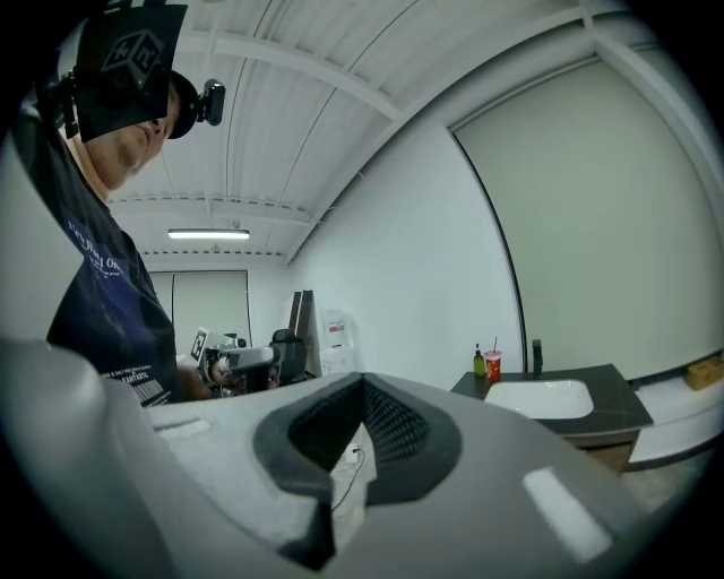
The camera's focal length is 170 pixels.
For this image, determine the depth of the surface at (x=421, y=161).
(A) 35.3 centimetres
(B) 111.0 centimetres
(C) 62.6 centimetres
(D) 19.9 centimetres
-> (B) 111.0 centimetres
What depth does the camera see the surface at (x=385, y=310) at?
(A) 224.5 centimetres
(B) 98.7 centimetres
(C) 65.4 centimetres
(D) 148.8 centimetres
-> (D) 148.8 centimetres
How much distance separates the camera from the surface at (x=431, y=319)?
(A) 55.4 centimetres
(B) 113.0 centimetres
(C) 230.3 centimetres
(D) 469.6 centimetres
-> (B) 113.0 centimetres
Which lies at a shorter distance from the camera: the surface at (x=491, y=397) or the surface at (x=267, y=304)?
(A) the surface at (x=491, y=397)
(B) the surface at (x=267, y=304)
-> (A) the surface at (x=491, y=397)
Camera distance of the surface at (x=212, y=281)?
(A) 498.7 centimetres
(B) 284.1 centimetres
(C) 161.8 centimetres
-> (B) 284.1 centimetres
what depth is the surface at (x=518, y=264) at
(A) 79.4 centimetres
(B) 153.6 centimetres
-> (A) 79.4 centimetres
